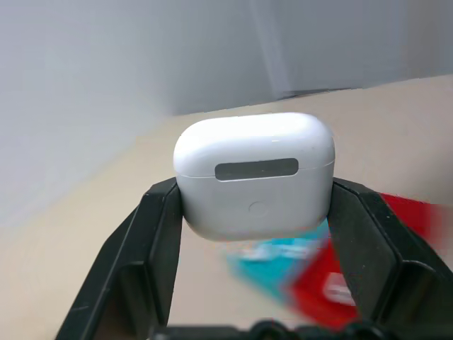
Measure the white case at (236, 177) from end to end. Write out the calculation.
Actual size: about 4.8 cm
Edge pixels: (177, 182), (333, 171)
Size in pixels = sqrt((333 - 177)^2 + (182 - 171)^2) = 156 px
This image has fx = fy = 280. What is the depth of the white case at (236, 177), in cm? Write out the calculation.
Depth = focal length * actual size / size in pixels = 280 * 4.8 / 156 = 8.6 cm
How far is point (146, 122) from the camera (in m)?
0.852
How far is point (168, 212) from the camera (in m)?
0.076
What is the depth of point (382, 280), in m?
0.064
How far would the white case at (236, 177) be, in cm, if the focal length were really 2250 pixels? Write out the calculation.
Depth = focal length * actual size / size in pixels = 2250 * 4.8 / 156 = 69.2 cm
